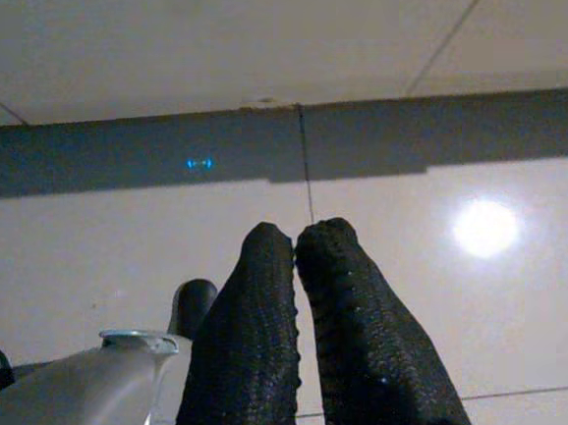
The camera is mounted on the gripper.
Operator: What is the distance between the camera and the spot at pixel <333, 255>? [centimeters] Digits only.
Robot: 8
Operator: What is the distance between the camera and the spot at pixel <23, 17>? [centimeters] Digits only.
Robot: 41
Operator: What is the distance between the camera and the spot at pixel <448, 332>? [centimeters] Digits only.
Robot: 64
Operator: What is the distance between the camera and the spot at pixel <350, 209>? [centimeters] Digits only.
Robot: 66
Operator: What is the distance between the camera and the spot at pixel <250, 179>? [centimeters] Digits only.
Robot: 66
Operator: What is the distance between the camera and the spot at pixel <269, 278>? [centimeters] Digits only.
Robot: 7
